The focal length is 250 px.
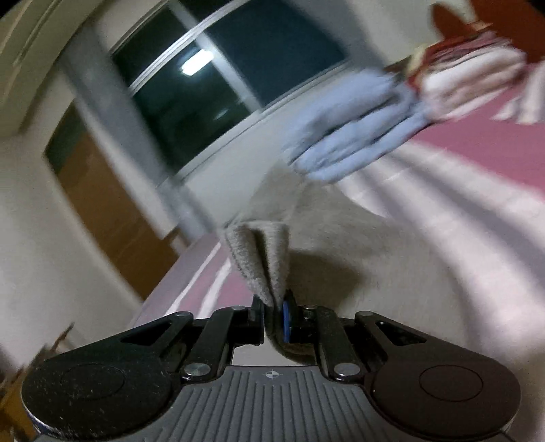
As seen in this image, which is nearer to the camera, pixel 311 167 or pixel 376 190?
pixel 376 190

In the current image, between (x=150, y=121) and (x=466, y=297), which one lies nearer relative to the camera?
(x=466, y=297)

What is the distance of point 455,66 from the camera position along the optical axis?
49.0cm

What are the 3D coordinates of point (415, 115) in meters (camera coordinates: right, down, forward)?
(0.458, -0.391, 0.660)

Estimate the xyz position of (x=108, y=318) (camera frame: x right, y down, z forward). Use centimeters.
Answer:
(-162.0, 81.1, 200.8)

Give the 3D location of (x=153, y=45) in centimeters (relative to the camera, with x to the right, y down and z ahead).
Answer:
(-96.7, -154.8, 144.2)

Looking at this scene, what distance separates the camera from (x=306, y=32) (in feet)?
4.373

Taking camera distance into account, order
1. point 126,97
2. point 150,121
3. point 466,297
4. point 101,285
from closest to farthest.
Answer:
point 466,297 → point 126,97 → point 150,121 → point 101,285

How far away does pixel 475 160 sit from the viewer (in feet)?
1.147

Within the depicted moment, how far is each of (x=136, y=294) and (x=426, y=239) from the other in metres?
2.703

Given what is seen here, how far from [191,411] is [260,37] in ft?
6.480

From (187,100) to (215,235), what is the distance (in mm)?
1136

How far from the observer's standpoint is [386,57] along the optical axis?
1261mm

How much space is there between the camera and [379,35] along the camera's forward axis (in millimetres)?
1204

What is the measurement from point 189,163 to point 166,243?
71.2cm

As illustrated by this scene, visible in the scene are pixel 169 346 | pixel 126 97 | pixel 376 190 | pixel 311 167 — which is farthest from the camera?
pixel 126 97

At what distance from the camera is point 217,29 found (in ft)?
4.509

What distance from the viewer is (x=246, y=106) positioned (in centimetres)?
161.1

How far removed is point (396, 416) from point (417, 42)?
1.944m

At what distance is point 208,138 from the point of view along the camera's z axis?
173.5 centimetres

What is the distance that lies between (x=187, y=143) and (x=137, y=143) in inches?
15.39

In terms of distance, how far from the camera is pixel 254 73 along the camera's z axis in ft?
4.950

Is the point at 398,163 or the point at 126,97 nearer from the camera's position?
the point at 398,163
